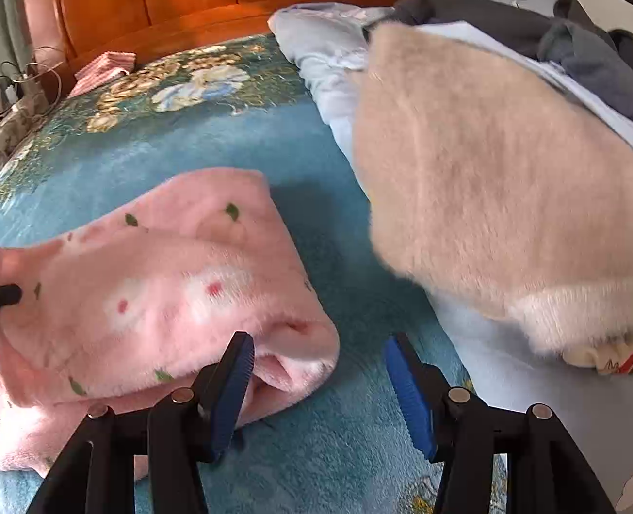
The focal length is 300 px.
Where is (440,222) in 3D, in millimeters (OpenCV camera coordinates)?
(70, -19, 157)

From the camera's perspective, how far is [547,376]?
5.50 inches

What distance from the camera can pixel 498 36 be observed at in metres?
0.194

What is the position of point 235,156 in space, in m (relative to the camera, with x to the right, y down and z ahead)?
(-0.097, -0.121, 0.336)

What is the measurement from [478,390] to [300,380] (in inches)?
5.01

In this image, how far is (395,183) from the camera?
173 millimetres

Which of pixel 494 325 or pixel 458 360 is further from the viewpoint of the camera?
pixel 458 360

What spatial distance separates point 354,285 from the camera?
0.768 ft

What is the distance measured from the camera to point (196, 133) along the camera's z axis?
374 millimetres

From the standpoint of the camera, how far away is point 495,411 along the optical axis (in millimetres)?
68

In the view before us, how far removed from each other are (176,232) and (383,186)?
151 millimetres

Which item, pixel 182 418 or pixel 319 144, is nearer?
pixel 182 418

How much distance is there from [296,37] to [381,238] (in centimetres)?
50.7

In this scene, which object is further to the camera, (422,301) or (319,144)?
(319,144)

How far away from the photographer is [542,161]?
13.6 centimetres

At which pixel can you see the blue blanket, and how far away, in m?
(319, 487), 0.147 m

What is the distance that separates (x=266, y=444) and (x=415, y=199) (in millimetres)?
179

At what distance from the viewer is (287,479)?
0.150 metres
